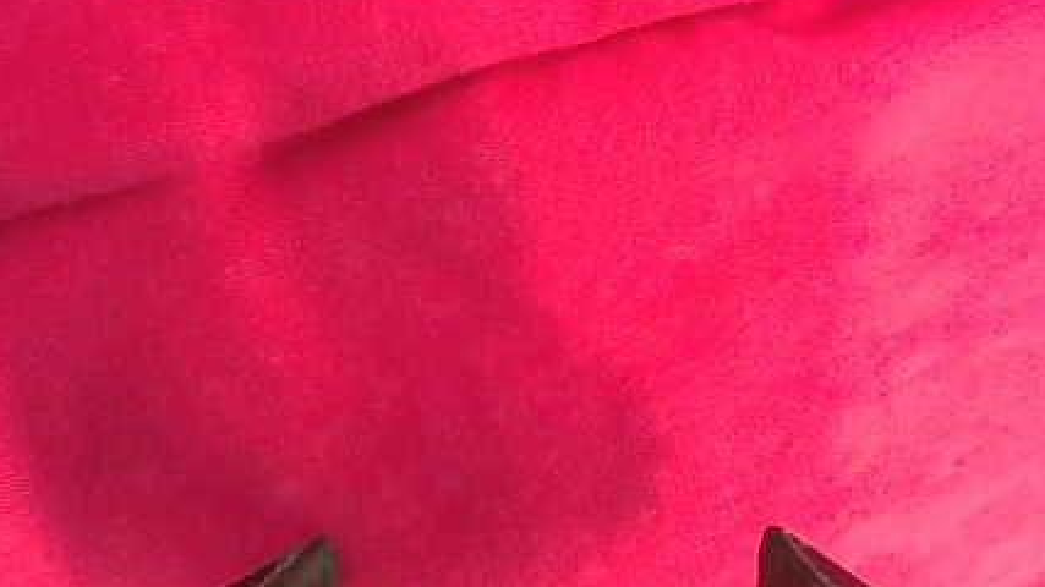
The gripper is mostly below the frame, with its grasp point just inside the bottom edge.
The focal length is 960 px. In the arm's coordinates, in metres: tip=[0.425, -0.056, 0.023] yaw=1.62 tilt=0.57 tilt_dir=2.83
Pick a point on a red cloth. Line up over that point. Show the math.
Red cloth: at (529, 226)
Where the gripper would land: (530, 534)
Offset right in the image ≈ -0.001 m
Offset up in the image ≈ 0.050 m
Image right, in the arm's axes = (cos(yaw), sin(yaw)) = (cos(1.62), sin(1.62)) = (-0.049, 0.999)
Image up, in the arm's axes = (-sin(yaw), cos(yaw)) = (-0.999, -0.049)
Move = offset right · image right + offset up · image up = -0.001 · (-0.049, 0.999) + 0.050 · (-0.999, -0.049) = (-0.050, -0.003) m
Target = tip + move = (0.425, -0.056) + (-0.050, -0.003) = (0.375, -0.059) m
Length of the move = √((-0.050)² + (-0.003)²) = 0.050 m
Lined up already (within 0.02 m)? 0.050 ≥ 0.02, so no
